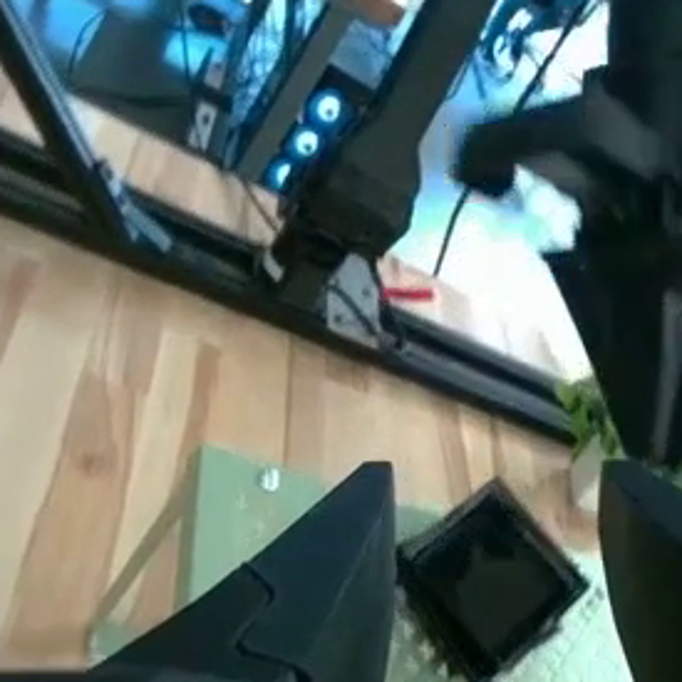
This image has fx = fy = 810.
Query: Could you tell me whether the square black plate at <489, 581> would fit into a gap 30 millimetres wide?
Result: no
